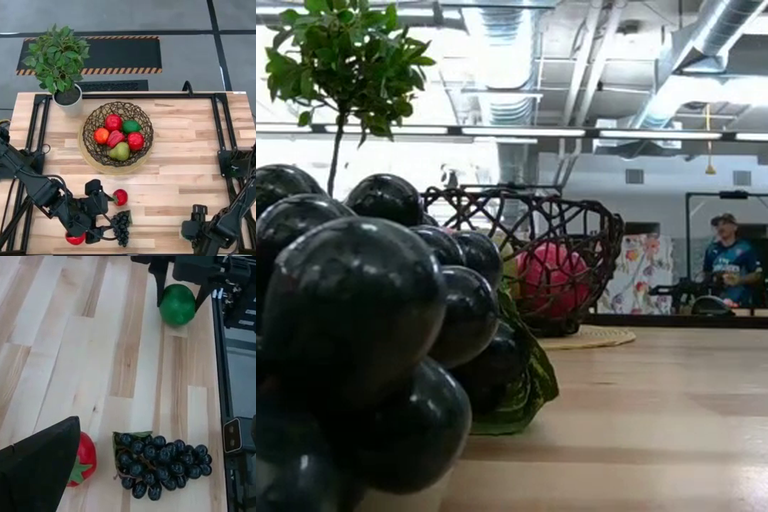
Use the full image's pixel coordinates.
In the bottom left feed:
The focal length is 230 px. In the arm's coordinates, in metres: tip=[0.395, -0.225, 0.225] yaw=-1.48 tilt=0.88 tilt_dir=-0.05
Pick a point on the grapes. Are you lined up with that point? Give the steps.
Grapes: pixel (157, 465)
Spot straight below the gripper: (128, 480)
Error right in the picture: about 0.033 m
Error up in the picture: about 0.016 m
Picture right, in the arm's axes = (cos(yaw), sin(yaw)) = (cos(-1.48), sin(-1.48)) = (0.091, -0.996)
Picture up, in the arm's axes = (-sin(yaw), cos(yaw)) = (0.996, 0.091)
Move = error right * picture right + error up * picture up = 0.033 * (0.091, -0.996) + 0.016 * (0.996, 0.091) = (0.019, -0.031) m
Goal = tip + move = (0.395, -0.225) + (0.019, -0.031) = (0.414, -0.256) m
Distance to move = sqrt(0.019^2 + (-0.031)^2) = 0.036 m
Lined up (within 0.02 m)? 0.036 >= 0.02, so no
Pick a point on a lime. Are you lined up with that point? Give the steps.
Lime: pixel (178, 313)
Spot straight below the gripper: (128, 480)
Error right in the picture: about 0.076 m
Error up in the picture: about 0.270 m
Picture right, in the arm's axes = (cos(yaw), sin(yaw)) = (cos(-1.48), sin(-1.48)) = (0.091, -0.996)
Picture up, in the arm's axes = (-sin(yaw), cos(yaw)) = (0.996, 0.091)
Move = error right * picture right + error up * picture up = 0.076 * (0.091, -0.996) + 0.270 * (0.996, 0.091) = (0.276, -0.051) m
Goal = tip + move = (0.395, -0.225) + (0.276, -0.051) = (0.671, -0.276) m
Distance to move = sqrt(0.276^2 + (-0.051)^2) = 0.281 m
Lined up (within 0.02 m)? 0.281 >= 0.02, so no
